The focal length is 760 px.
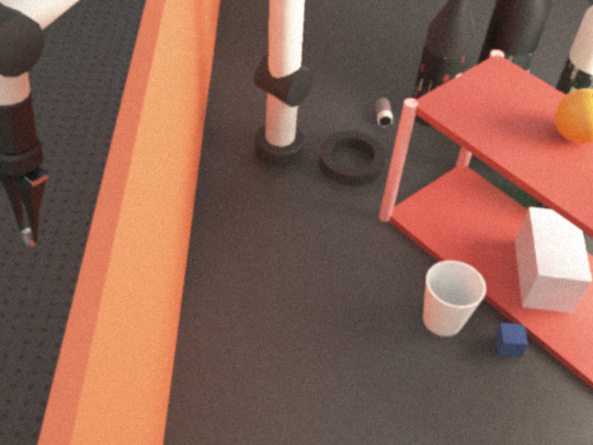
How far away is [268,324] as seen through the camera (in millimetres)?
1098

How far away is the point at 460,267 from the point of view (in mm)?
1090

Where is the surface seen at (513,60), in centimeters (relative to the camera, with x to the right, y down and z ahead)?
(36.5, -27.2, 131.2)

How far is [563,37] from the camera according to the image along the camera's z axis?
1.622 metres

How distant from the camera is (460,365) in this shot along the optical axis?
1077 millimetres

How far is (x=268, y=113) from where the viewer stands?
4.141 ft

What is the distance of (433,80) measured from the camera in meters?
1.335

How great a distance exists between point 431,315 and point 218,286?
0.311 meters

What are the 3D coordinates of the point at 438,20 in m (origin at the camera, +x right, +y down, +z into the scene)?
(0.233, -0.332, 1.271)

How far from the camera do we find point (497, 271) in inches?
46.37

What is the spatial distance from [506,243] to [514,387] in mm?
248

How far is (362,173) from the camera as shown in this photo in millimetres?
1282

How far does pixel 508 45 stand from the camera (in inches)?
50.94

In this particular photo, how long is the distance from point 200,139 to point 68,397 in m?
0.859

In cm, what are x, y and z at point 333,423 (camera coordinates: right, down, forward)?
(4.8, 26.3, 100.3)
